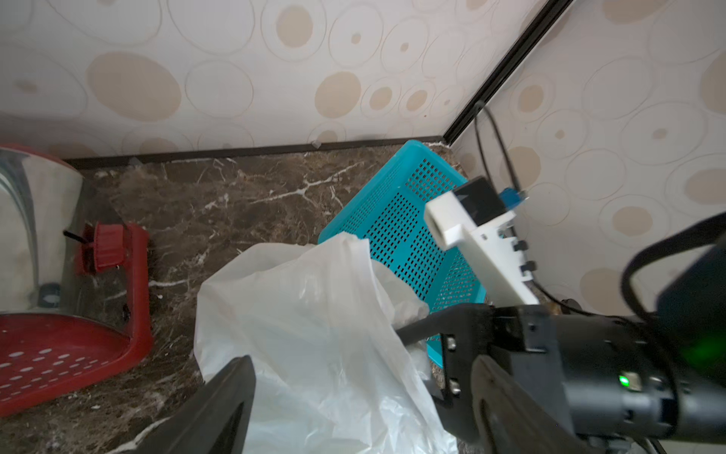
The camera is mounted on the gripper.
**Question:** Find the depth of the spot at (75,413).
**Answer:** 27.7 cm

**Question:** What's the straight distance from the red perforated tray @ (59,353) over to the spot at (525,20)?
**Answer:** 89.0 cm

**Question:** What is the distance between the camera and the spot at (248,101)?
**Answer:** 46.7 cm

